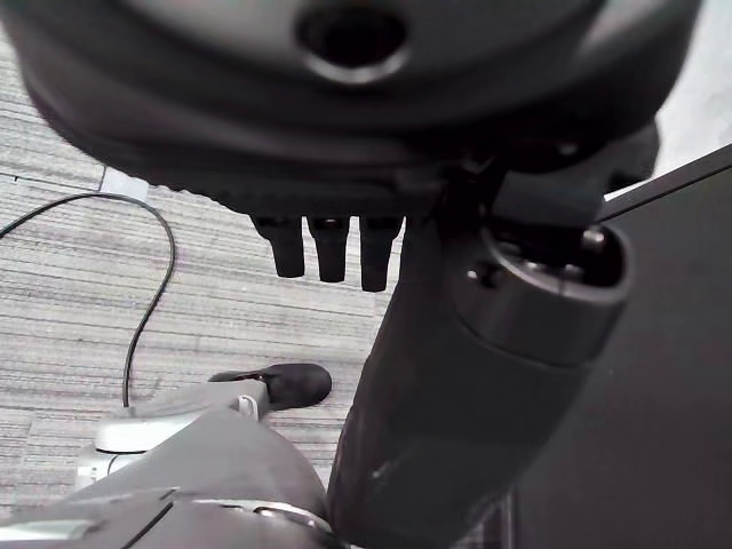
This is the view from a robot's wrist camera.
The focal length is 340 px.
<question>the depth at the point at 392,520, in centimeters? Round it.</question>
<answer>The camera is 9 cm from the point at 392,520.</answer>
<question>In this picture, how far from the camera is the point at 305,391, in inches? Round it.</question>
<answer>It's roughly 22 in from the lens.</answer>
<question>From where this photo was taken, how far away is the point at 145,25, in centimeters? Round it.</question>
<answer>Roughly 4 cm.</answer>
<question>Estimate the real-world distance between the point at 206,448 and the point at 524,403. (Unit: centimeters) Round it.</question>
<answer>The distance is about 15 cm.</answer>
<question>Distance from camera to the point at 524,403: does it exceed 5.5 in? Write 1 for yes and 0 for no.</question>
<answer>0</answer>
